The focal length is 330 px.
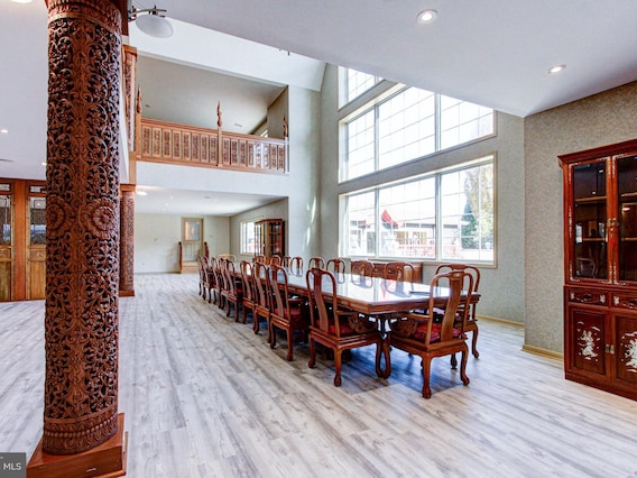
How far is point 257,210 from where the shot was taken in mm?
11245

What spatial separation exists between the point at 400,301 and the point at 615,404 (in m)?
1.68

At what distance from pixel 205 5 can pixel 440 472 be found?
2.89m

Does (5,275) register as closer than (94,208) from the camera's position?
No

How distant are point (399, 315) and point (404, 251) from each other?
3.92 m

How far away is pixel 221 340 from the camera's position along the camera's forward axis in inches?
160

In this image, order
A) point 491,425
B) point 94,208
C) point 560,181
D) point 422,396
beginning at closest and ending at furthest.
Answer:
point 94,208 → point 491,425 → point 422,396 → point 560,181

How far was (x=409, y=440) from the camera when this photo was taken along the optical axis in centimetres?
201

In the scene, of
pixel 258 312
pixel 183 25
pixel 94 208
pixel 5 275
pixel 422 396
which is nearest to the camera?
pixel 94 208

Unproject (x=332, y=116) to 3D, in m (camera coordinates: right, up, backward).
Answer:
(0.36, 3.33, -9.07)

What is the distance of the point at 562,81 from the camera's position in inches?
114

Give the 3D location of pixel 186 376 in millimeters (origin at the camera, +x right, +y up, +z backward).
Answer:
(-1187, -1233, -2952)

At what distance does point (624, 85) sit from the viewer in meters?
2.97

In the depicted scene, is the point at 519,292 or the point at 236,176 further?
the point at 236,176

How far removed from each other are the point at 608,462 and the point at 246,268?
390cm

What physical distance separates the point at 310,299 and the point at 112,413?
6.05 ft

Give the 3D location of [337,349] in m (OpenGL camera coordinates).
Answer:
(0.15, -0.92, -2.79)

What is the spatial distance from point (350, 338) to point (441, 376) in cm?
91

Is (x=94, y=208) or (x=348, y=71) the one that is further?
(x=348, y=71)

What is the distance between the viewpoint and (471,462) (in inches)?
71.5

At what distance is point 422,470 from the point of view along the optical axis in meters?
1.74

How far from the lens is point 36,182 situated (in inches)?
264

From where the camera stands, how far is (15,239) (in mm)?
6506
